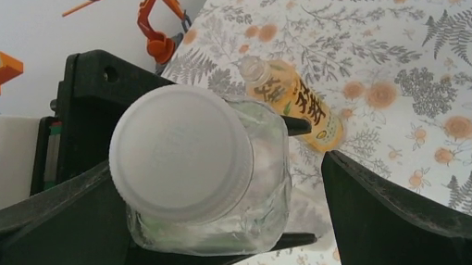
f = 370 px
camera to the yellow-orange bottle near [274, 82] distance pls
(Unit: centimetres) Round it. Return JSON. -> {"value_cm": 39}
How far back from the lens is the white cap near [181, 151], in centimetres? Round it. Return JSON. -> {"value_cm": 8}
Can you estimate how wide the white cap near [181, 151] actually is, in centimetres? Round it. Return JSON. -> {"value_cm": 3}
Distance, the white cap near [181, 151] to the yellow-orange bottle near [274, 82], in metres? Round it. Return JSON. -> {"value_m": 0.32}
